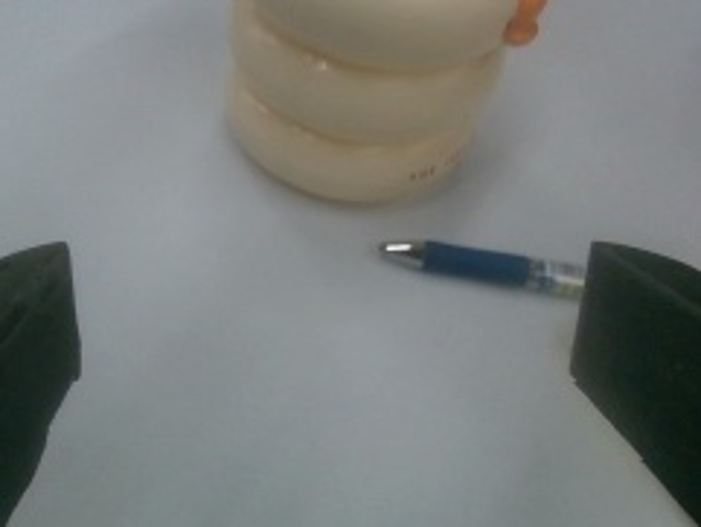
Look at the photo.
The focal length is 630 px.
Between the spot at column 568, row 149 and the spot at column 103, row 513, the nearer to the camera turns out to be the spot at column 103, row 513.
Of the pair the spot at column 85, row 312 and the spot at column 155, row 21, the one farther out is the spot at column 155, row 21.
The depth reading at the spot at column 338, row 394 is 210 millimeters.
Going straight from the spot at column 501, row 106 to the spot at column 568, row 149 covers 36 millimeters.
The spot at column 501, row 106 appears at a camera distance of 307 millimeters.
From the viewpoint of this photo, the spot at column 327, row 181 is 235 millimeters away.
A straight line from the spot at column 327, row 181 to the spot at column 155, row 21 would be 136 millimeters long.
